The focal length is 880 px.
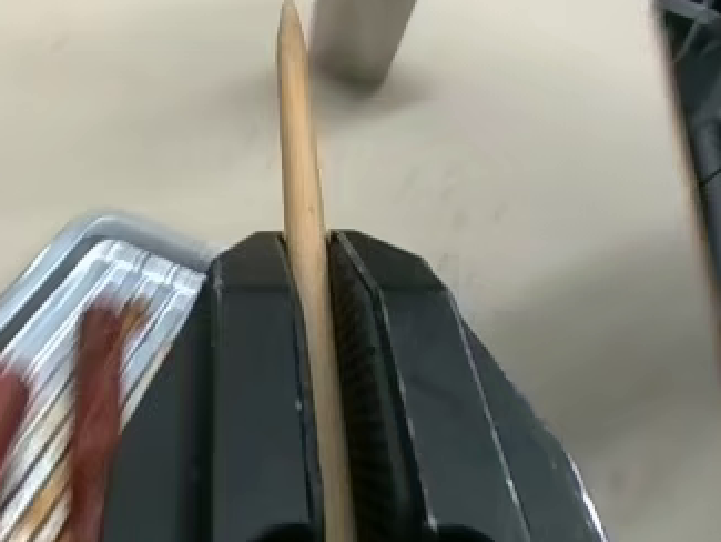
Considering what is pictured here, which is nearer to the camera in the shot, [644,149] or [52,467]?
[52,467]

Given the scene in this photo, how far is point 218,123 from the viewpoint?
392 mm

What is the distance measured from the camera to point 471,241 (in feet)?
1.266

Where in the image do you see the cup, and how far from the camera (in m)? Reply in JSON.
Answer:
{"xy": [378, 23], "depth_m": 0.449}

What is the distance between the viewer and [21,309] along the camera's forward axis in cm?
27.8

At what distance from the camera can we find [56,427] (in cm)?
25.2

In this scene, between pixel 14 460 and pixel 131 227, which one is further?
pixel 131 227

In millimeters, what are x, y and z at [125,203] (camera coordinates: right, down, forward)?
(-92, -26, 332)

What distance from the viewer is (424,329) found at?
0.075 m

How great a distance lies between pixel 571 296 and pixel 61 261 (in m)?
0.206

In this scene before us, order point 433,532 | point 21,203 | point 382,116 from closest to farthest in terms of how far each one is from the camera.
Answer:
point 433,532
point 21,203
point 382,116

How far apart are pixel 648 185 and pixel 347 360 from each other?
416mm

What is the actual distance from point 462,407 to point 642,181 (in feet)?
1.394

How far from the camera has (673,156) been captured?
501 mm

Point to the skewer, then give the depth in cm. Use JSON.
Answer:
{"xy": [296, 141], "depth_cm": 11.5}

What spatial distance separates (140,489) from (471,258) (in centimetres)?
32.0

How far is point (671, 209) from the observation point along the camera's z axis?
1.493 feet

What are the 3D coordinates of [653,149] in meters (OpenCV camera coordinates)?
(0.157, -0.067, 0.498)

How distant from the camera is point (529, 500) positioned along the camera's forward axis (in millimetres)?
66
